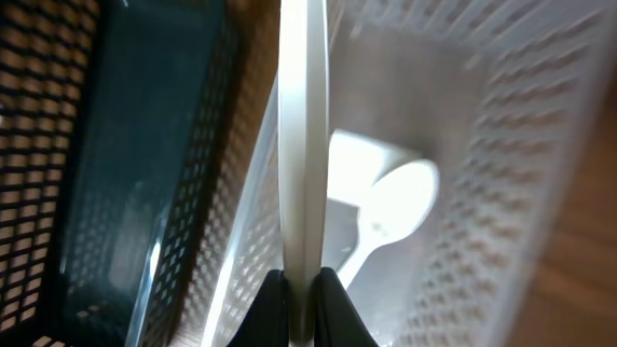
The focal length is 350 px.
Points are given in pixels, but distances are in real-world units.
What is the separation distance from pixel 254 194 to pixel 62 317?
0.185 m

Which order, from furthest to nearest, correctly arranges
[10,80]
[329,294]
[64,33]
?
1. [64,33]
2. [10,80]
3. [329,294]

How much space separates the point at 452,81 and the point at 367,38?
0.062m

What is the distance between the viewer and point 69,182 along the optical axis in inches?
9.82

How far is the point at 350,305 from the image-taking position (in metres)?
0.071

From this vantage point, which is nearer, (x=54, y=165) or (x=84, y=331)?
(x=54, y=165)

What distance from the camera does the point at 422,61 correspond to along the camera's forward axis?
231 mm

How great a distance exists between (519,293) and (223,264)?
0.203m

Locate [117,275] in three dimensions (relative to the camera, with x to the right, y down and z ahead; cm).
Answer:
(-14.6, 7.8, 26.0)

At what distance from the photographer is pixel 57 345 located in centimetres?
25.2

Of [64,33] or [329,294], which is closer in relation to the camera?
[329,294]

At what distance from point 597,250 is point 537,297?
0.157 ft

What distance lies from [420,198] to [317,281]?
170 millimetres

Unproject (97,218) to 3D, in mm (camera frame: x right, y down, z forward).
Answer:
(-159, 34, 257)

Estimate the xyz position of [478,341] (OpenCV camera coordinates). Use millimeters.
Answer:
(118, 116, 247)

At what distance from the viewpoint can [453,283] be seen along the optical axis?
0.245 m

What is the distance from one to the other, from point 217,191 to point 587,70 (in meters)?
0.252

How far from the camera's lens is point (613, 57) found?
0.724 feet

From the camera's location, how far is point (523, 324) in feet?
0.798

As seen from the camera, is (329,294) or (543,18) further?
(543,18)

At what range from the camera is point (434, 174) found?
23.8 centimetres

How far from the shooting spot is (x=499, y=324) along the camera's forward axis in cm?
24.5

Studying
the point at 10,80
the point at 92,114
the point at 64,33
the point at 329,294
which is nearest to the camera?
the point at 329,294
